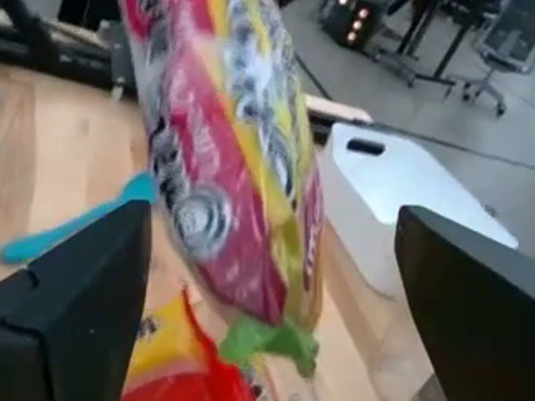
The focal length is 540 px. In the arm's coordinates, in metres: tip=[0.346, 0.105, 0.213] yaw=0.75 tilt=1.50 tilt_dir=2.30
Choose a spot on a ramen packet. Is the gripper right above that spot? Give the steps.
Ramen packet: at (231, 145)
Where the gripper would land: (260, 264)
Offset right in the picture ≈ -0.012 m
Offset up in the picture ≈ 0.018 m
Picture right, in the arm's axes = (cos(yaw), sin(yaw)) = (cos(0.75), sin(0.75)) = (0.732, 0.682)
Picture up, in the arm's axes = (-sin(yaw), cos(yaw)) = (-0.682, 0.732)
Move = offset right × picture right + offset up × picture up = -0.012 × (0.732, 0.682) + 0.018 × (-0.682, 0.732) = (-0.021, 0.005) m
New position = tip + move = (0.346, 0.105) + (-0.021, 0.005) = (0.325, 0.110) m
Length of the move = √((-0.021)² + 0.005²) = 0.022 m
Lined up (within 0.02 m)? 0.022 ≥ 0.02, so no
